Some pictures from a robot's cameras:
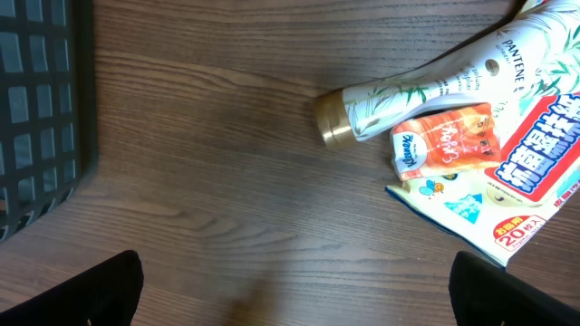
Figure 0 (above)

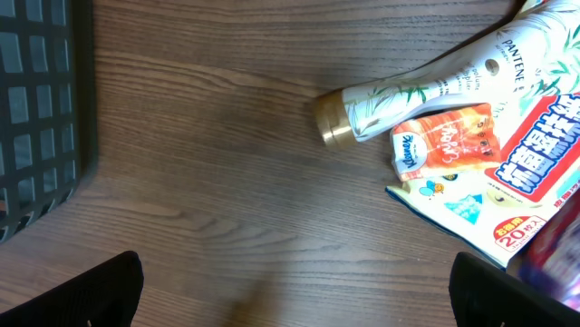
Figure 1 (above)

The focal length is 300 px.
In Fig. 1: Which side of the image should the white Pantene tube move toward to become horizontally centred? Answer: Left.
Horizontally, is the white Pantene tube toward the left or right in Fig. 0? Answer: Right.
